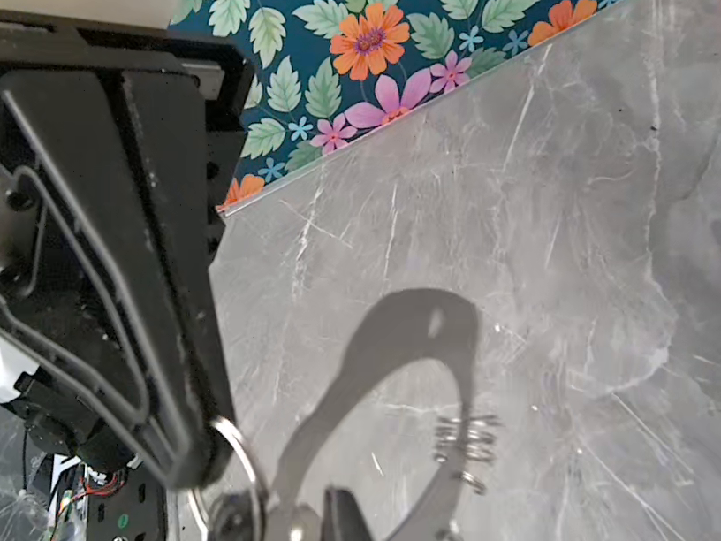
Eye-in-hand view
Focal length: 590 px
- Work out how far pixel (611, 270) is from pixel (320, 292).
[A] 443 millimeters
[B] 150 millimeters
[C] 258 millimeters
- C
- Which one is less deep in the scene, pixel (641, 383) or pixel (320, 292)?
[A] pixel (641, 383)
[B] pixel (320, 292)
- A
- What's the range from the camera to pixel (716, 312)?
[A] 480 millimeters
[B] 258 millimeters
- A
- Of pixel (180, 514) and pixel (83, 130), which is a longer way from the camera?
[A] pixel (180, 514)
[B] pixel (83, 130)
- A
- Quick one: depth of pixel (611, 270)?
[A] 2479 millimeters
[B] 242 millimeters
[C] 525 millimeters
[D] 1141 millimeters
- C
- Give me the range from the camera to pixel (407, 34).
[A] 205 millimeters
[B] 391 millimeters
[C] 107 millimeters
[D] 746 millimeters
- D
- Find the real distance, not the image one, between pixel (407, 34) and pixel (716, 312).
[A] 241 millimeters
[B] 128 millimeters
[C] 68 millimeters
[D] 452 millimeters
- D
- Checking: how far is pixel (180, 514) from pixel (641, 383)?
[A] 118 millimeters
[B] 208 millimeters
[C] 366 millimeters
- C
